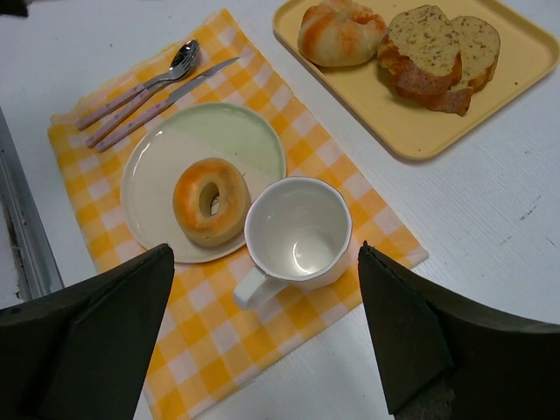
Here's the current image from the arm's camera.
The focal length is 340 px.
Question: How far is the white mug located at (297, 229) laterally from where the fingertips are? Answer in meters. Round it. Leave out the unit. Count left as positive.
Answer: -0.02

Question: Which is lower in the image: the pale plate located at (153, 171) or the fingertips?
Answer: the fingertips

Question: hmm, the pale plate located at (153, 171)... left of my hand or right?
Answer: left

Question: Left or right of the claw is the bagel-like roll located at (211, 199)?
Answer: left

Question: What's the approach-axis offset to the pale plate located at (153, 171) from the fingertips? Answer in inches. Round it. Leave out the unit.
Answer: 9

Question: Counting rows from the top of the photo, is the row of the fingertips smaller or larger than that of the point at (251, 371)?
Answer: smaller

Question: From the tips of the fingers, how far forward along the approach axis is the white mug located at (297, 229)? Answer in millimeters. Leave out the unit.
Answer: 121

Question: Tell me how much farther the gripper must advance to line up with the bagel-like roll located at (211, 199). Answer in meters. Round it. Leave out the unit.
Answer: 0.17

